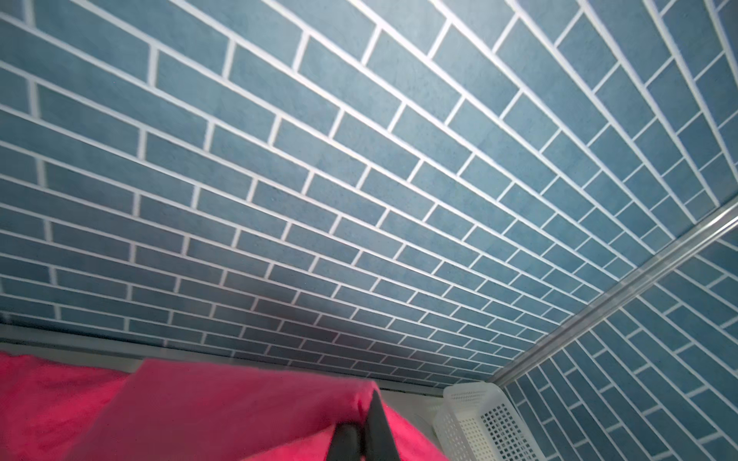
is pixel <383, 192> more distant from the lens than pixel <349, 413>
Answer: Yes.
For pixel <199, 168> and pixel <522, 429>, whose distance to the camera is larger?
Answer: Pixel <522, 429>.
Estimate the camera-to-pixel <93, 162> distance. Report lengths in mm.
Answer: 296 millimetres.
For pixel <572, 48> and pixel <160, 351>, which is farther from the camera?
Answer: Pixel <160, 351>.
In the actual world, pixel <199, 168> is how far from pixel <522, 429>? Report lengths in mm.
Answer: 908 millimetres.
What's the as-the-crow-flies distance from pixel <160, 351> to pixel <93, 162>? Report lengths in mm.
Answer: 342 millimetres.
